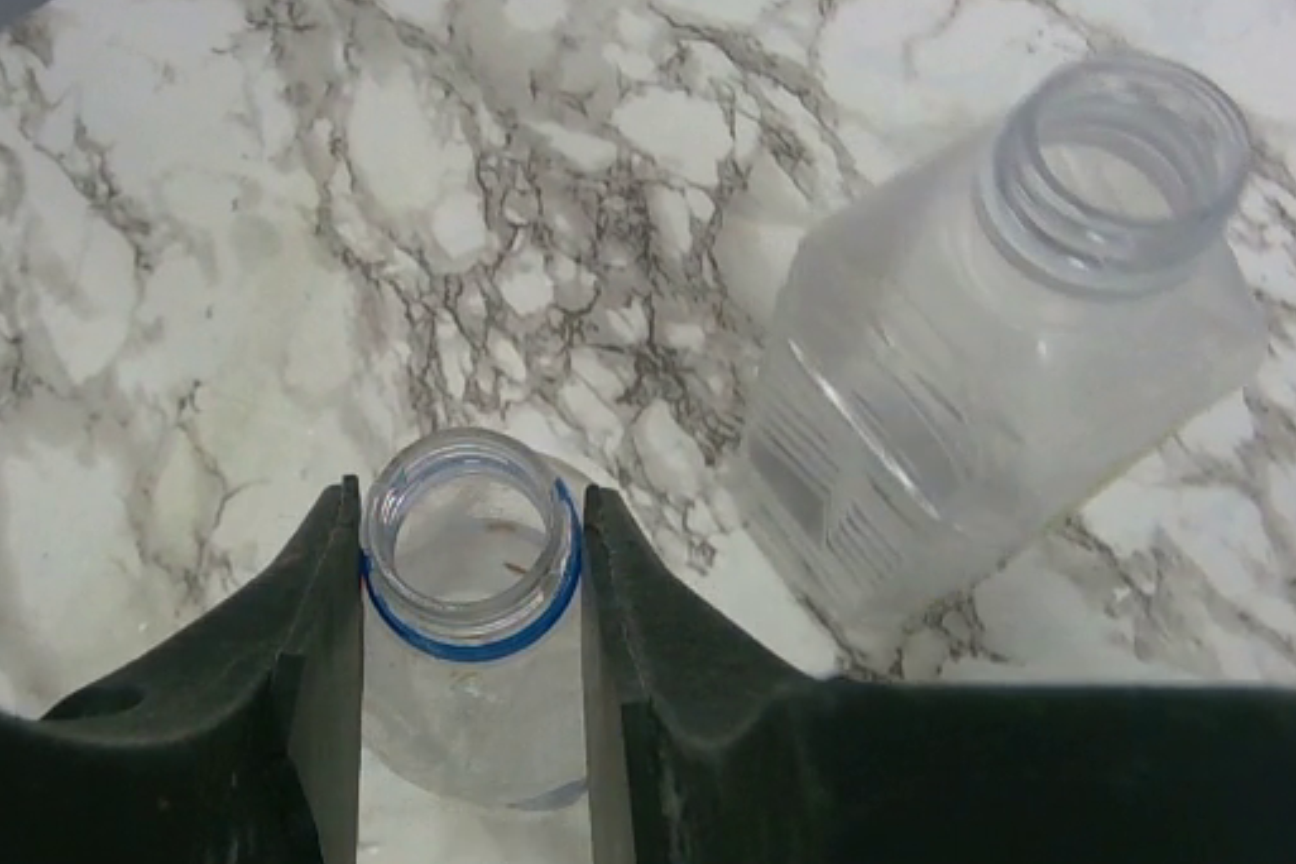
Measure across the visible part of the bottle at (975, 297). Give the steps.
True size ~ 7.3 cm
Opposite edges: (888, 182), (1110, 474)
Size in the image = sqrt((1110 - 888)**2 + (474 - 182)**2) = 367 px
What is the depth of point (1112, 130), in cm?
16.3
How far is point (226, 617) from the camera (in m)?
0.095
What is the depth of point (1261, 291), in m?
0.376
